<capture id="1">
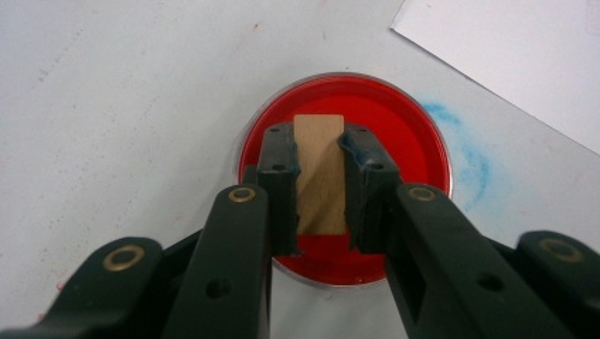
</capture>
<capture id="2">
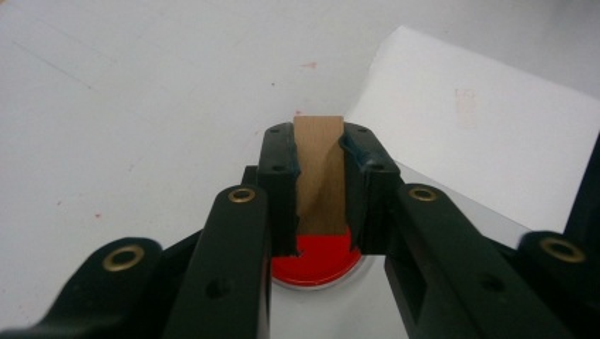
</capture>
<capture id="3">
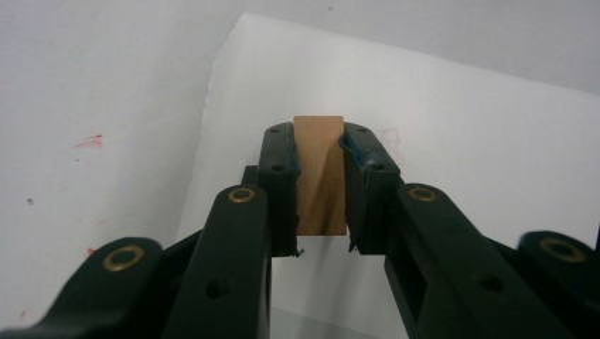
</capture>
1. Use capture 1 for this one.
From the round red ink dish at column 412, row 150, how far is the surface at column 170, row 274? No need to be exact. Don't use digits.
Nine centimetres.
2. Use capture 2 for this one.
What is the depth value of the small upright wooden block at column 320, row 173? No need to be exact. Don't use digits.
Ten centimetres.
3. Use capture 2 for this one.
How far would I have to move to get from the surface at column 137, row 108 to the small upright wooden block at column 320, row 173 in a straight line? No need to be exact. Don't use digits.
Twenty centimetres.
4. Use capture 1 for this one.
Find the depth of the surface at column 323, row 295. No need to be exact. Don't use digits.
Twelve centimetres.
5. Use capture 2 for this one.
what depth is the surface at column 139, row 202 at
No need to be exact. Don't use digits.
Twenty-one centimetres.
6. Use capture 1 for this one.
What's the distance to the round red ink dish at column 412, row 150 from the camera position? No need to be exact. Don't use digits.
Eleven centimetres.
